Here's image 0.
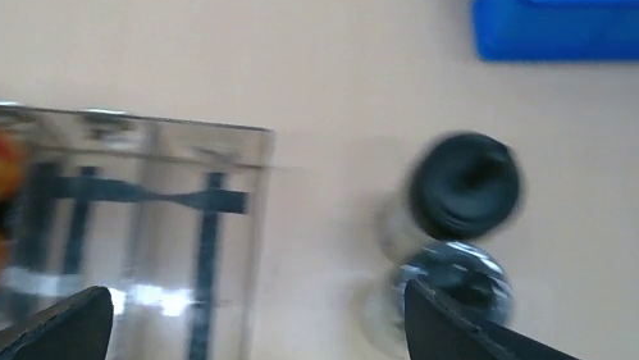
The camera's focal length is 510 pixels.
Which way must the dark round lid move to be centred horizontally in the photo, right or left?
Left
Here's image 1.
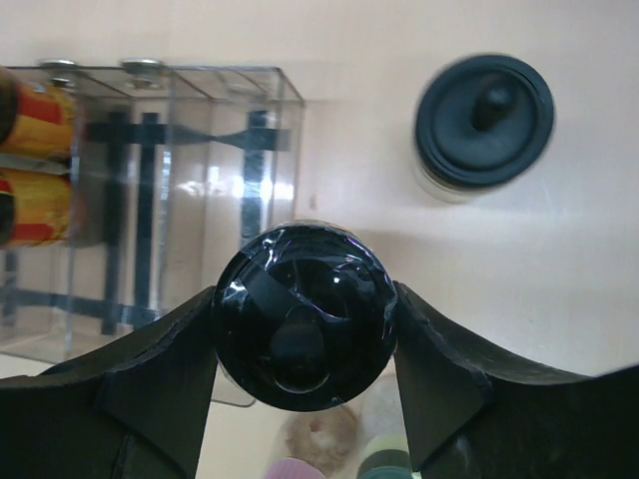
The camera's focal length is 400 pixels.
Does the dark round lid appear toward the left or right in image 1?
Right
